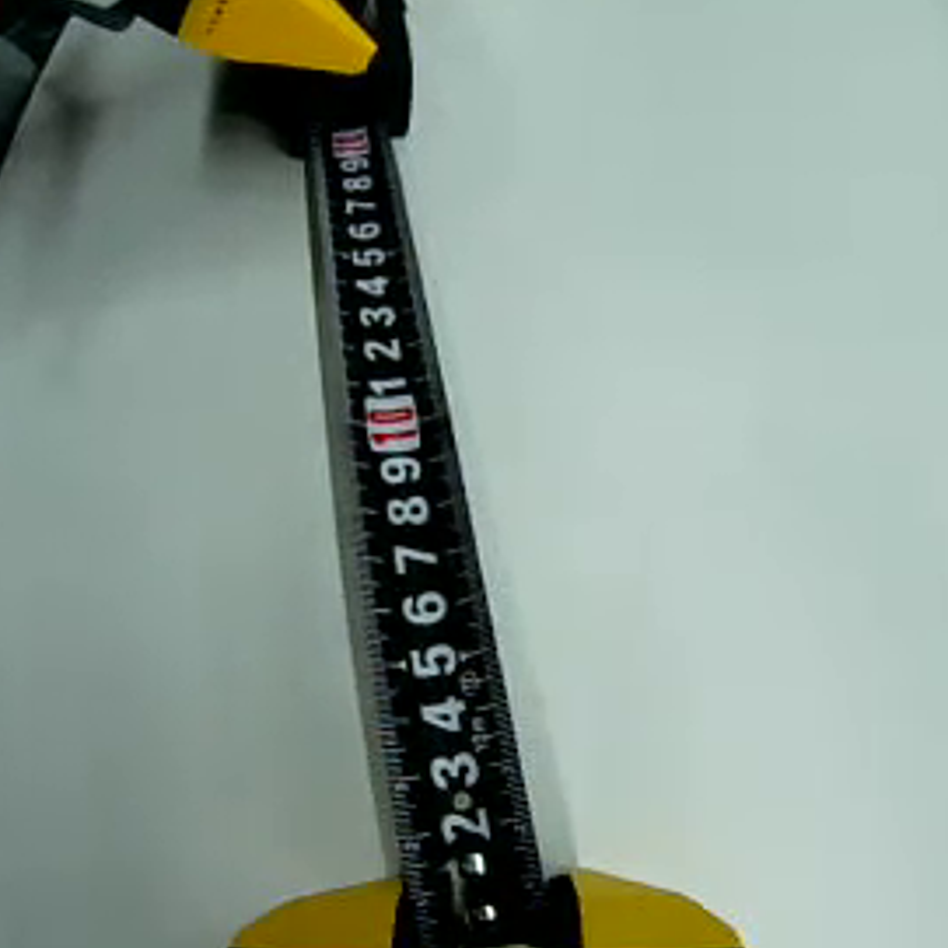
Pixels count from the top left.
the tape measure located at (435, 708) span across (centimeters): 2.4
